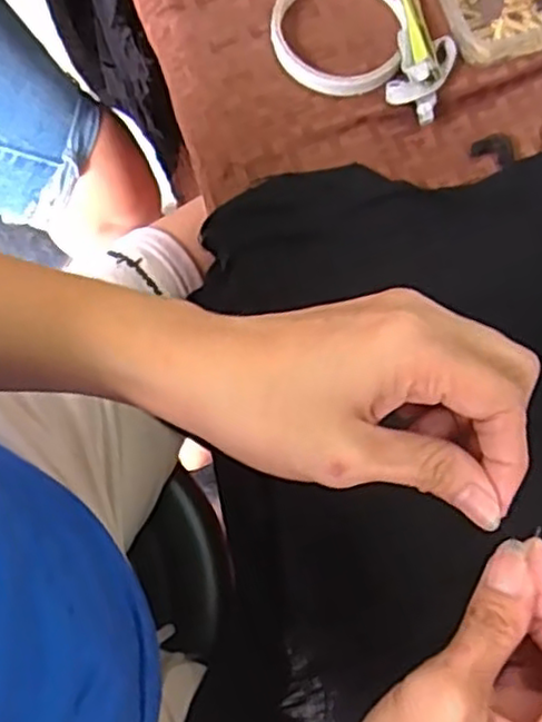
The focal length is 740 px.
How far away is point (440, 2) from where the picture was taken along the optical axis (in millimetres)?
474

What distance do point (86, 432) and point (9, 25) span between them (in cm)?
39.4

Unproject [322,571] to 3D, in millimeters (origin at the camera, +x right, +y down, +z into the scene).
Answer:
(37, 153, 531)

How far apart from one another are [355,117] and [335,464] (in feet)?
0.876

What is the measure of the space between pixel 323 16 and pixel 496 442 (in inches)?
12.83

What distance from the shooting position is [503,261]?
43.9cm

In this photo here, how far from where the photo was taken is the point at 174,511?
594 mm

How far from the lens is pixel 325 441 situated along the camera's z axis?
251 millimetres

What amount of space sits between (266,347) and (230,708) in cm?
36.8

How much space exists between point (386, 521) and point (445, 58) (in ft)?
1.000

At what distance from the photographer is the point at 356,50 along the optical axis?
462 millimetres

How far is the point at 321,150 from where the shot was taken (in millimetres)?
447

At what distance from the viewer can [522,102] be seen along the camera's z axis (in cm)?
47.1

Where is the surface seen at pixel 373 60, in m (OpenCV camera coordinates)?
(0.062, -0.180, 0.458)

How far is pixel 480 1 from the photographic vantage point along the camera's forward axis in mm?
470

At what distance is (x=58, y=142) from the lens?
26.36 inches

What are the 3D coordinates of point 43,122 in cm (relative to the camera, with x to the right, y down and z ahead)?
(-19.8, -20.6, 66.3)
